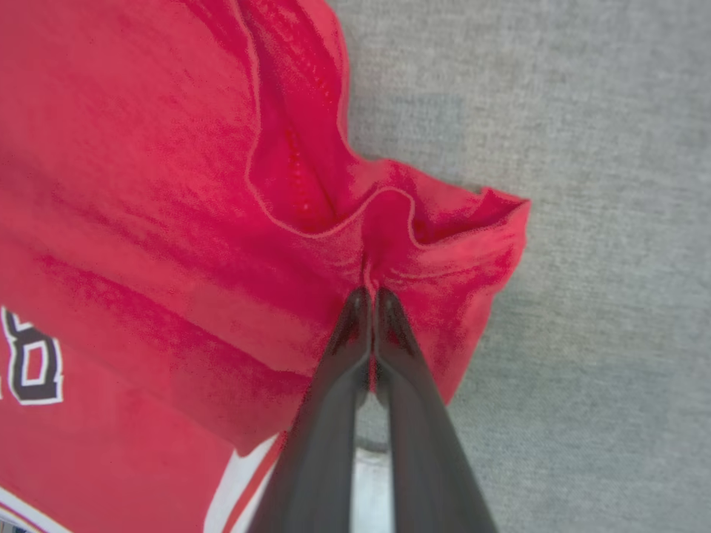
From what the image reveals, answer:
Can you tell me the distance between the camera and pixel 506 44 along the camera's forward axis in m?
0.086

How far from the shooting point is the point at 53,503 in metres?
0.153

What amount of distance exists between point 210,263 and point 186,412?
0.181 feet

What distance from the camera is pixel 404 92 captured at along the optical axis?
0.090 metres

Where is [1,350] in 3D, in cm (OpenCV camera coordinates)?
(-12.9, 3.1, 12.8)

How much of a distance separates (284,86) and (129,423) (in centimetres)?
12.6

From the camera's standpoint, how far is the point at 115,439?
13.3cm

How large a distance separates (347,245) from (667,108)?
0.087 m

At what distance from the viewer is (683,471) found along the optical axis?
118 millimetres

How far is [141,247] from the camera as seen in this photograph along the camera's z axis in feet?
0.360

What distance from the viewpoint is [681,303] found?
0.327 feet

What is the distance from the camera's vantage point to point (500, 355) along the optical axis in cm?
10.9

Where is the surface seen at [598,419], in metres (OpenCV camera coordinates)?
(0.077, 0.049, 0.114)

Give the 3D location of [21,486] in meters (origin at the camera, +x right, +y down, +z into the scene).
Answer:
(-0.147, 0.097, 0.153)

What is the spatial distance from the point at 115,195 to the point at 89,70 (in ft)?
0.112

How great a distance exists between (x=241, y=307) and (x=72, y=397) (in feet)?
0.261

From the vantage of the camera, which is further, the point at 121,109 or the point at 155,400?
the point at 155,400

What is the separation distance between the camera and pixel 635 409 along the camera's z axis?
4.39 inches

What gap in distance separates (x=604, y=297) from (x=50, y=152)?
16.6 cm

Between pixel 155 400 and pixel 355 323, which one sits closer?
pixel 355 323

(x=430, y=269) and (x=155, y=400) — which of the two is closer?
(x=430, y=269)
